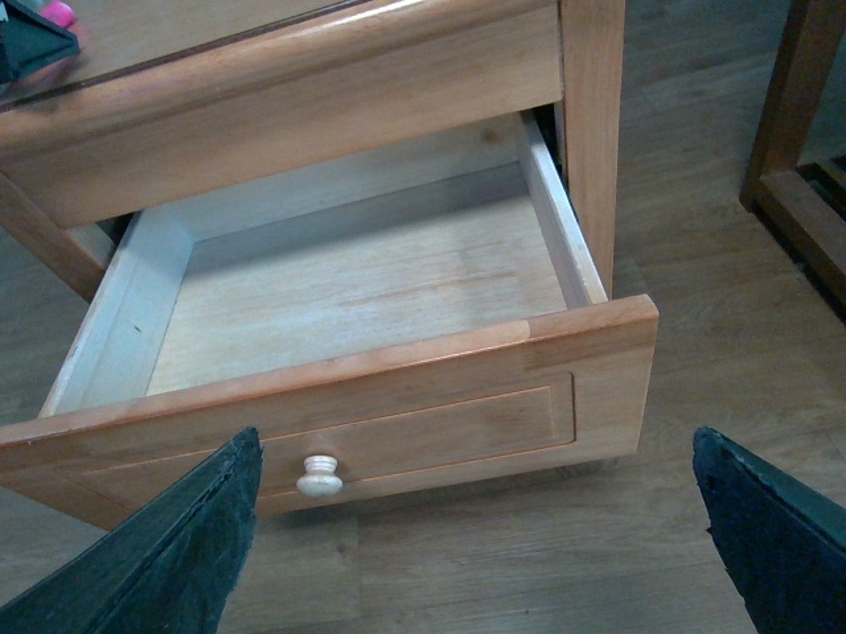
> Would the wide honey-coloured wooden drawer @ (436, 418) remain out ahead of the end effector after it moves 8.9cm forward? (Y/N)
Y
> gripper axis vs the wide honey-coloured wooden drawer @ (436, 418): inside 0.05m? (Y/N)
N
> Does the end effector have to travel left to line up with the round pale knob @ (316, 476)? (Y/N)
Y
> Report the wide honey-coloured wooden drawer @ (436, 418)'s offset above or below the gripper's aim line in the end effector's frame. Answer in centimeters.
10.8cm down
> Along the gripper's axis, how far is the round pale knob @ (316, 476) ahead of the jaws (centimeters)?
about 12.8cm
